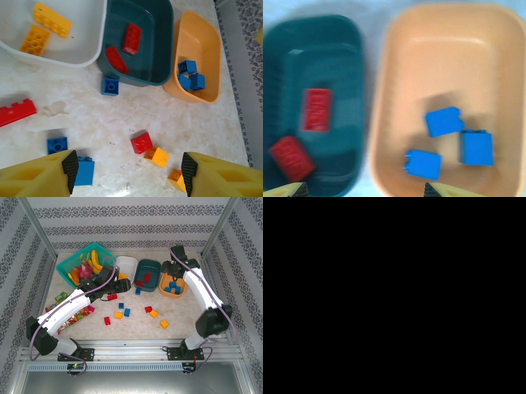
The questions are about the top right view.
> What forward distance along the gripper's axis separates the fingertips from the orange container at (451,52)?
0.245 m
> Left/right offset of the orange container at (451,52) with respect to the end effector?
right 0.126 m
